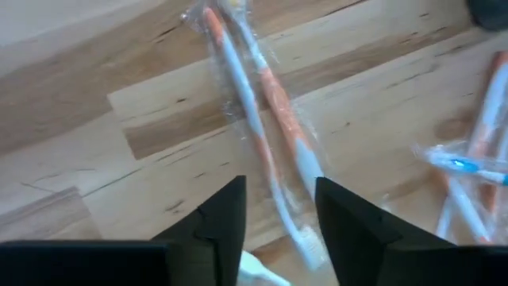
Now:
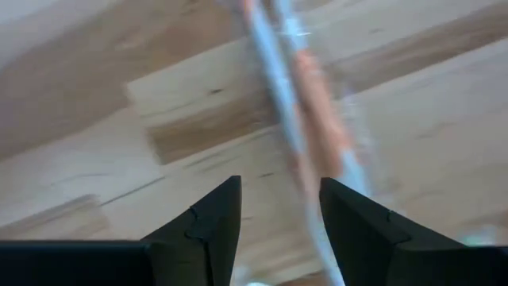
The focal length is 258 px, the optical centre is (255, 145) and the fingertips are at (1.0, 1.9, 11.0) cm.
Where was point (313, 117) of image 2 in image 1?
[276, 117]
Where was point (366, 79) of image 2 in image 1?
[306, 86]
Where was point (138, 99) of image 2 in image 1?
[116, 107]
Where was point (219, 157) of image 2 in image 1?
[187, 151]
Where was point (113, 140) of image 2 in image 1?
[95, 139]
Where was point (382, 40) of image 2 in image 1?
[319, 58]
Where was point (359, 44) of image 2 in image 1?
[301, 61]
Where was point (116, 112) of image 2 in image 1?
[97, 117]
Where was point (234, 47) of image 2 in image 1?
[204, 64]
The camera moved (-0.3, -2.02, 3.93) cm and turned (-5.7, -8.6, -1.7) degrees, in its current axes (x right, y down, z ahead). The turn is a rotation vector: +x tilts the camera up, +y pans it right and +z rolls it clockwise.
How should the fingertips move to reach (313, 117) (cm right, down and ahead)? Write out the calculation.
In image 1: (276, 117)
Lens distortion: small
Corrected for the turn = (276, 117) rotated by (5.7, 8.6, 1.7) degrees = (318, 91)
Shift in y = 91 − 117 = -26 px
Pixels from centre = 91 − 145 = -54 px
Depth = (focal length × move down − pixels from centre × move ahead) / shift = (258 × (-2.02) − (-54) × 3.93) / (-26) = (-521.16 − (-212.22)) / (-26) = -308.94 / (-26) = 11.9 cm
Right of the camera = (x − centre x) × depth / focal length = (313 − 255) × 11.9 / 258 = 2.7 cm
Down from the camera = (y − centre y) × depth / focal length = (117 − 145) × 11.9 / 258 = -1.3 cm
Offset = (right, down, depth) − fingertips = (2.7, -1.3, 11.9) − (1.0, 1.9, 11.0) = (1.7, -3.2, 0.9) cm
Between the fingers? no
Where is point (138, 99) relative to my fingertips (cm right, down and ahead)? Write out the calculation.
In image 1: (116, 107)
Lens distortion: small
Corrected for the turn = (116, 107) rotated by (5.7, 8.6, 1.7) degrees = (162, 80)
Shift in x = 162 − 138 = 24 px
Pixels from centre = 162 − 255 = -93 px
Depth = (focal length × move right − pixels from centre × move ahead) / shift = (258 × (-0.3) − (-93) × 3.93) / 24 = (-77.4 − (-365.49)) / 24 = 288.09 / 24 = 12.0 cm
Right of the camera = (x − centre x) × depth / focal length = (138 − 255) × 12.0 / 258 = -5.4 cm
Down from the camera = (y − centre y) × depth / focal length = (99 − 145) × 12.0 / 258 = -2.1 cm
Offset = (right, down, depth) − fingertips = (-5.4, -2.1, 12.0) − (1.0, 1.9, 11.0) = (-6.4, -4.0, 1.0) cm
Between the fingers? no
